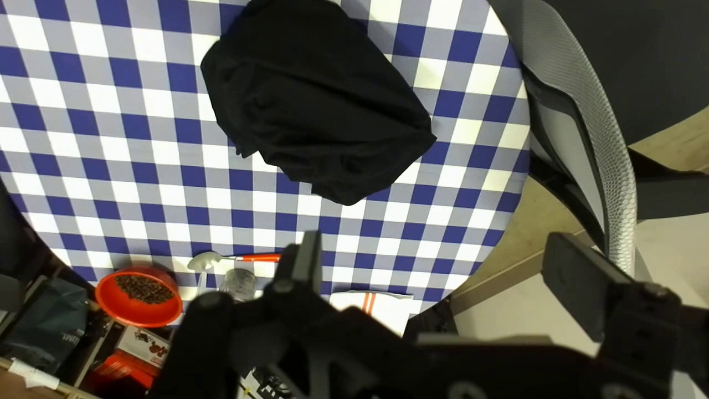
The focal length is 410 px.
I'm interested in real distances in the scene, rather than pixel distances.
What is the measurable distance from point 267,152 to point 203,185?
20.6cm

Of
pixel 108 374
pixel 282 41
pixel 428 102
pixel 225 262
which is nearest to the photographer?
pixel 282 41

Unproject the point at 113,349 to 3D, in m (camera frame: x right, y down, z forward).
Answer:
(-1.083, 0.675, 1.833)

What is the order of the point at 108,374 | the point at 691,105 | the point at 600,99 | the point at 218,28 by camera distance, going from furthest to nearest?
the point at 108,374 > the point at 691,105 > the point at 218,28 > the point at 600,99

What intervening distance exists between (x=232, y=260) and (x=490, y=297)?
1.435 metres

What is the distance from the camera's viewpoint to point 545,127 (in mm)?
590

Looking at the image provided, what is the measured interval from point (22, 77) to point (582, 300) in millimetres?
755

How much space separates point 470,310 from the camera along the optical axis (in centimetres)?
192.8

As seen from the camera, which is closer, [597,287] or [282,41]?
[597,287]

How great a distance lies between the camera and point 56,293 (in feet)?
5.591

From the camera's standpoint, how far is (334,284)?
0.858m

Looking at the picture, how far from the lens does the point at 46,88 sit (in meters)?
0.606

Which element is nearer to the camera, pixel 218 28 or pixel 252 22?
pixel 252 22

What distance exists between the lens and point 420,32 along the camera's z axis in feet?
1.837

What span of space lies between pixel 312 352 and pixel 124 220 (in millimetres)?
779

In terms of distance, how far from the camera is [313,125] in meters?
0.541

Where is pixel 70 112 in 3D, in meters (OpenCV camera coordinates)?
(-0.439, -0.136, 0.628)

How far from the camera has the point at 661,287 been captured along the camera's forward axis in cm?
11.7

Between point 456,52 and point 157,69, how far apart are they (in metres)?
0.432

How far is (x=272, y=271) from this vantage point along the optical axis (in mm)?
840

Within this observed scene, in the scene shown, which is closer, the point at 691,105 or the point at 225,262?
the point at 225,262

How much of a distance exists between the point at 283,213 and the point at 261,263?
0.463ft

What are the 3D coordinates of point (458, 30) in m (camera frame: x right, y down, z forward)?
(0.143, -0.233, 0.558)
